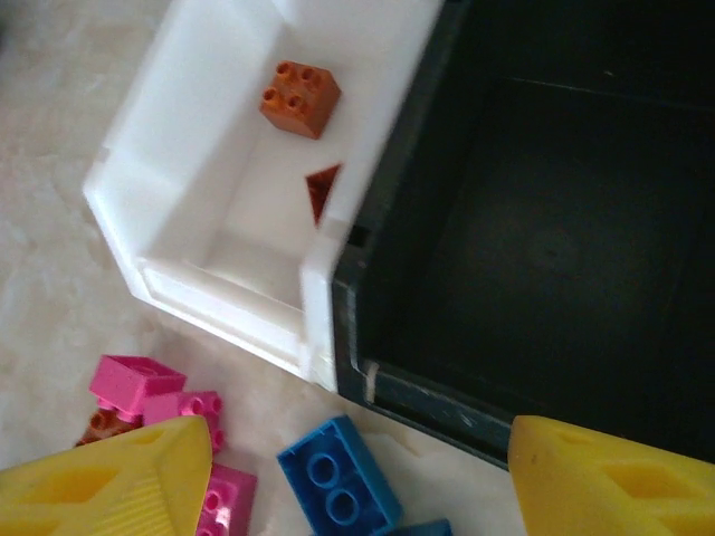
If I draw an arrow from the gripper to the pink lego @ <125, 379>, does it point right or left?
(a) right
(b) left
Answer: (b) left
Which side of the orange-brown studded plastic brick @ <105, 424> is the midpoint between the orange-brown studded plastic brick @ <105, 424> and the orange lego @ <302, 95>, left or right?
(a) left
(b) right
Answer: (b) right
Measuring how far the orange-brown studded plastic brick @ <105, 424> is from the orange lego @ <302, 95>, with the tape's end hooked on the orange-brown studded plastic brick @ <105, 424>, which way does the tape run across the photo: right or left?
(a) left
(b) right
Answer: (b) right
